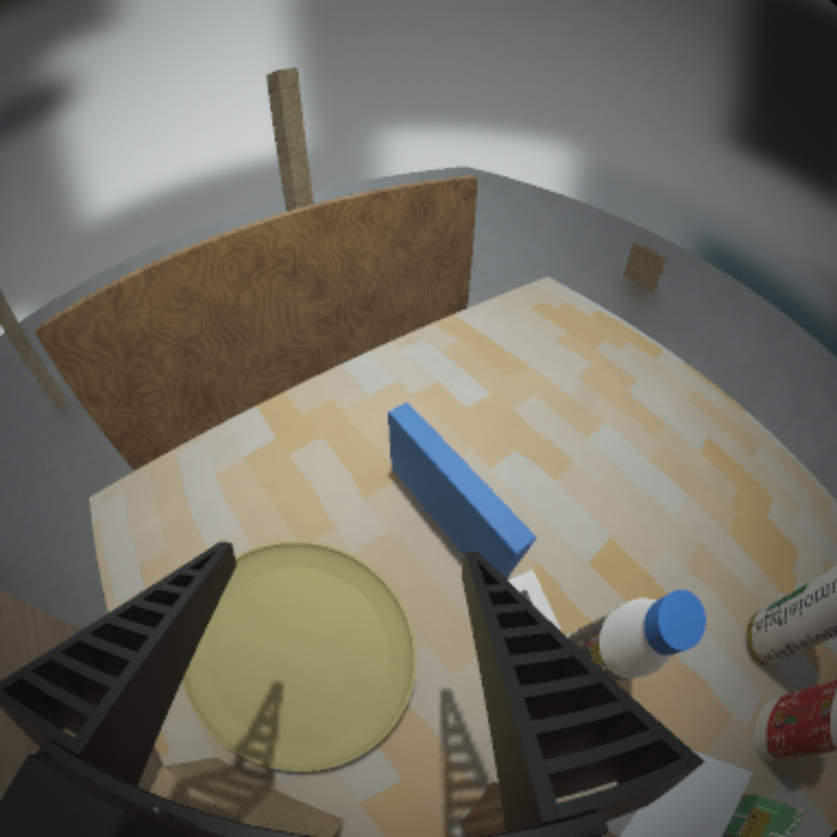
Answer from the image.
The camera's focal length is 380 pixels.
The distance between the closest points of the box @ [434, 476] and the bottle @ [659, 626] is 65 mm.
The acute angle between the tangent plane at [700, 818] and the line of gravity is 90 degrees.
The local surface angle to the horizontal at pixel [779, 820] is 0 degrees.
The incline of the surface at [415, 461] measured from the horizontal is 89 degrees.
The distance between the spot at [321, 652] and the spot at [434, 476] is 147 mm.
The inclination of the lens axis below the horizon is 48 degrees.
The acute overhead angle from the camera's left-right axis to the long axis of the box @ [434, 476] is 54 degrees.
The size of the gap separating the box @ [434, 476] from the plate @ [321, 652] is 60 mm.
